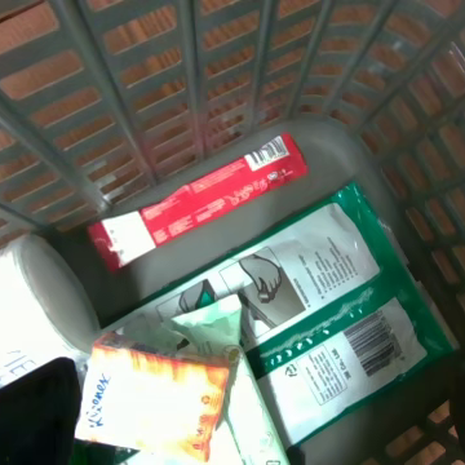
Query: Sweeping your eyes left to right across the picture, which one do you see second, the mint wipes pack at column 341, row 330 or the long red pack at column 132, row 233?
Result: The mint wipes pack
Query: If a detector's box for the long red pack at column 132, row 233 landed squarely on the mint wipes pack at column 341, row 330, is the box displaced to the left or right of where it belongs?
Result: Right
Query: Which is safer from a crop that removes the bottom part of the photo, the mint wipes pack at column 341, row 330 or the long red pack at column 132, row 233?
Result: The long red pack
